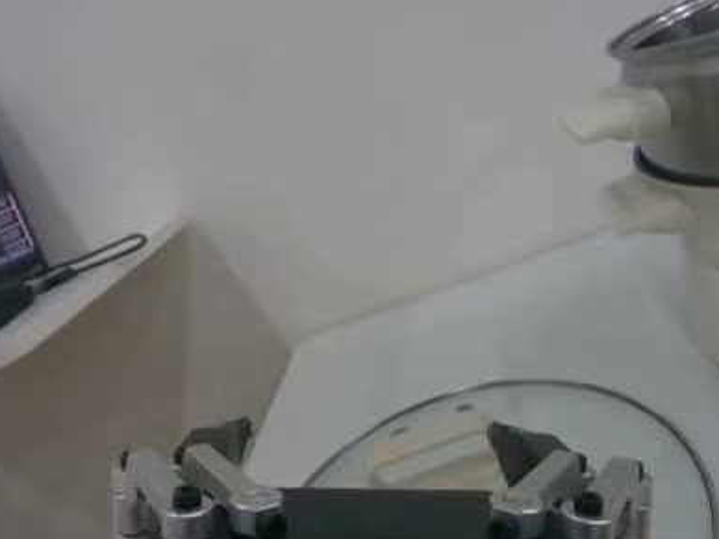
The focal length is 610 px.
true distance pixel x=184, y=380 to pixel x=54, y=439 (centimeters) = 23.4
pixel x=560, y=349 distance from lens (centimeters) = 51.0
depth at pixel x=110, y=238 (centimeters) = 74.9
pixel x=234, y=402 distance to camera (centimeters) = 81.4
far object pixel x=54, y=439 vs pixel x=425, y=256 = pixel x=54, y=439
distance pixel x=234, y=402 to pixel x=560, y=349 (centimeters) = 46.7
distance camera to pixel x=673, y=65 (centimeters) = 30.2
